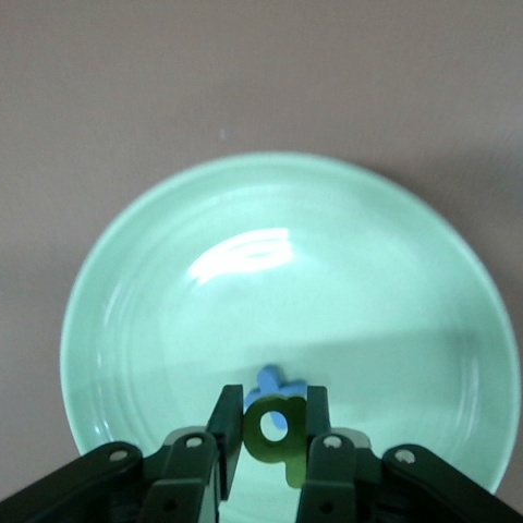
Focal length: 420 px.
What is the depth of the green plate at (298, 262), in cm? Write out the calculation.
True span ≈ 18.5 cm
Edge pixels: (73, 291), (512, 333)
Apparent span = sqrt((512 - 73)^2 + (333 - 291)^2) = 441 px
Distance = focal length * true span / apparent span = 420 * 18.5 / 441 = 17.6 cm
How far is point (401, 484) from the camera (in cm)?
10.3
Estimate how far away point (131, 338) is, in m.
0.208
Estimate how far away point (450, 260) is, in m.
0.168
